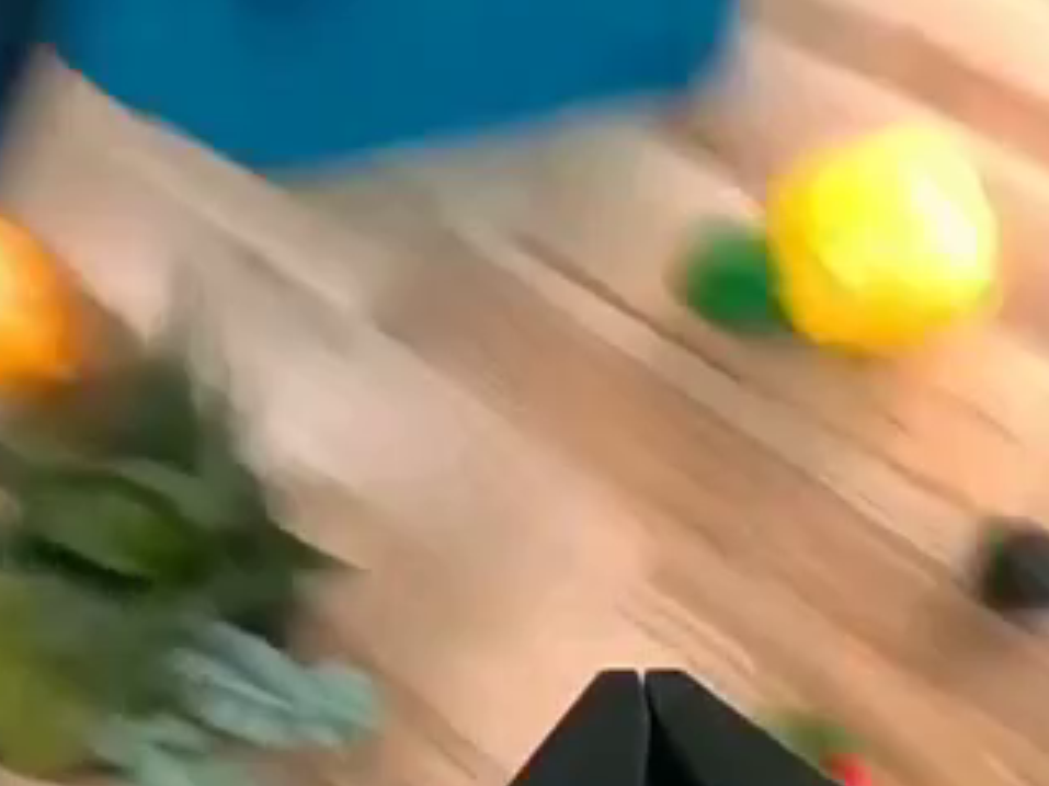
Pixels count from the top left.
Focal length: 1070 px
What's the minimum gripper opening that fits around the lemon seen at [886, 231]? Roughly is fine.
Probably around 5 centimeters.
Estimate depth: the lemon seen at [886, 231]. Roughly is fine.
It's roughly 24 centimeters from the lens.
